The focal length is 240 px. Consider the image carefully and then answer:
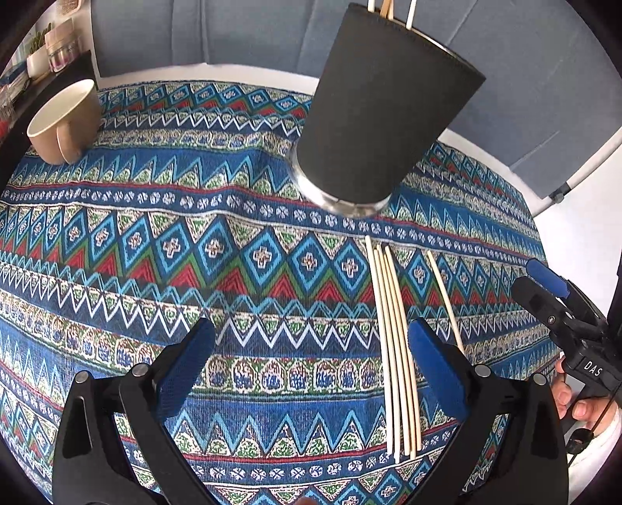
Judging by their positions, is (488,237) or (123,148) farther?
(488,237)

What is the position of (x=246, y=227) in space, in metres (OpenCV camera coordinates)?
(-0.049, -0.020, 0.182)

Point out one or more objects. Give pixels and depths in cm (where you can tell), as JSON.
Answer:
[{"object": "tall black holder cup", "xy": [377, 117], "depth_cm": 12.7}, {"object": "single stick", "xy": [445, 299], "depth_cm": 20.6}, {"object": "beige mug", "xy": [64, 121]}, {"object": "patterned tablecloth", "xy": [194, 241], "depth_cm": 16.6}]

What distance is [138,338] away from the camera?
0.416ft

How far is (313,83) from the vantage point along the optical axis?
0.988ft

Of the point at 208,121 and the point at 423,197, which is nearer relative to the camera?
the point at 208,121

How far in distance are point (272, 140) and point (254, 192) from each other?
70 mm

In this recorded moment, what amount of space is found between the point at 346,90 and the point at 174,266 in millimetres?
167

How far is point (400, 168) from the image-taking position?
0.559 feet

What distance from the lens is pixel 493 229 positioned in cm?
29.1

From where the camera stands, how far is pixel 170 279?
0.150m

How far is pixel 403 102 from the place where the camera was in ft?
0.368

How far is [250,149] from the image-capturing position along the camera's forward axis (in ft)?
0.681

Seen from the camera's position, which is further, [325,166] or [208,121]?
[208,121]

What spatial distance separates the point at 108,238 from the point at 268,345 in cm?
15.5

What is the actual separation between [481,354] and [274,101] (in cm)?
38.8

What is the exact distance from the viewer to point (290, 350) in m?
0.156

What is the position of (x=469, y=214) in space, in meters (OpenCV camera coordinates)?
(0.220, -0.053, 0.274)
